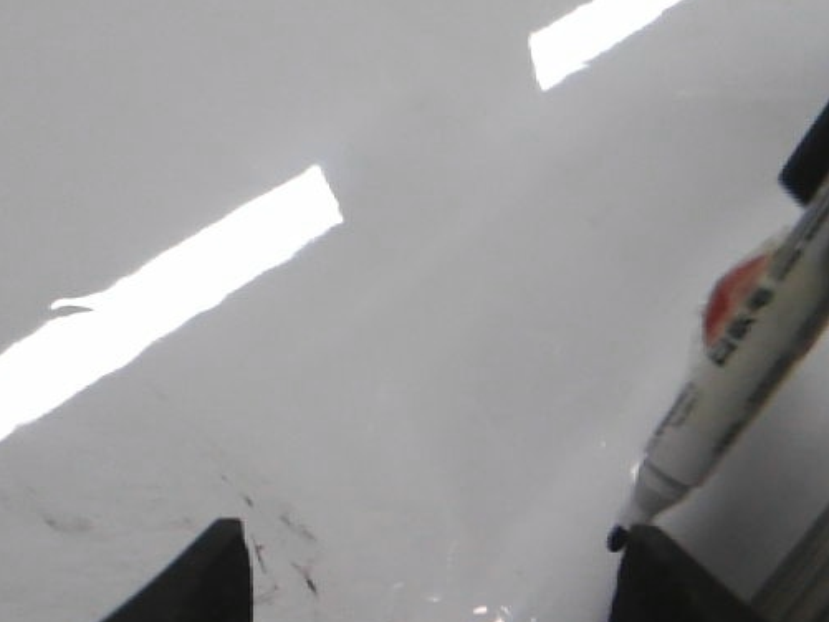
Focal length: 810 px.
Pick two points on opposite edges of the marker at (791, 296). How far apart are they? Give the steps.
Physical span ~ 2.3 cm
Edges: (745, 260), (826, 324)
Span in pixels = sqrt((826 - 745)**2 + (324 - 260)**2) = 103 px
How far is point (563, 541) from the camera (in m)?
0.251
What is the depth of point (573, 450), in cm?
26.5
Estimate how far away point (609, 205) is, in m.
0.311
